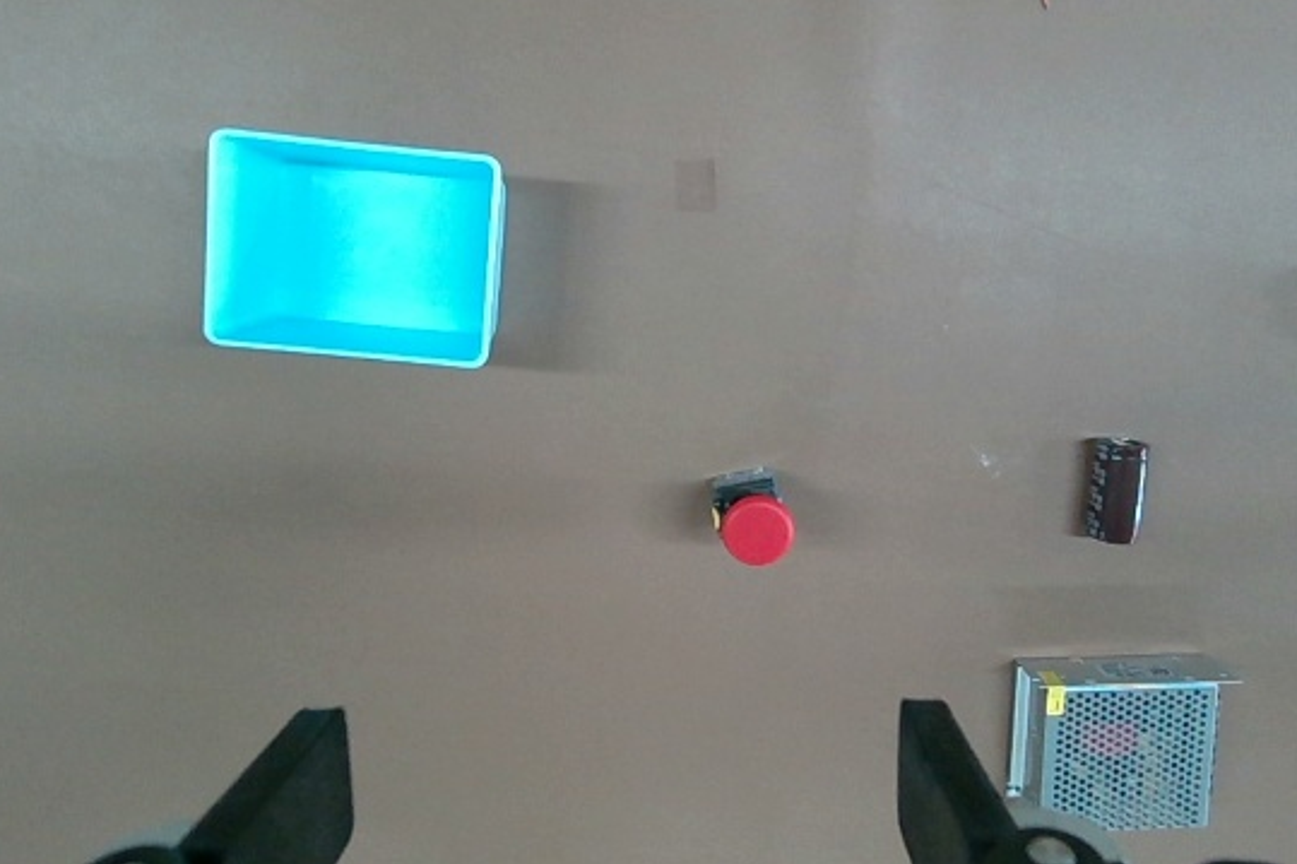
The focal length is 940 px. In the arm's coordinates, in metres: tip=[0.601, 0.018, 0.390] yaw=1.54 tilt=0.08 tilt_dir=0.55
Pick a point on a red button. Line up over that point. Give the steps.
Red button: at (759, 521)
Where the gripper would land: (643, 376)
Error right in the picture ≈ 0.060 m
Error up in the picture ≈ -0.068 m
Picture right, in the arm's axes = (cos(yaw), sin(yaw)) = (cos(1.54), sin(1.54)) = (0.031, 1.000)
Picture up, in the arm's axes = (-sin(yaw), cos(yaw)) = (-1.000, 0.031)
Move = error right · picture right + error up · picture up = 0.060 · (0.031, 1.000) + (-0.068) · (-1.000, 0.031) = (0.070, 0.058) m
New position = tip + move = (0.601, 0.018) + (0.070, 0.058) = (0.671, 0.076) m
Distance to move = √(0.070² + 0.058²) = 0.091 m
Lined up before the move (within 0.02 m)? 0.091 ≥ 0.02, so no
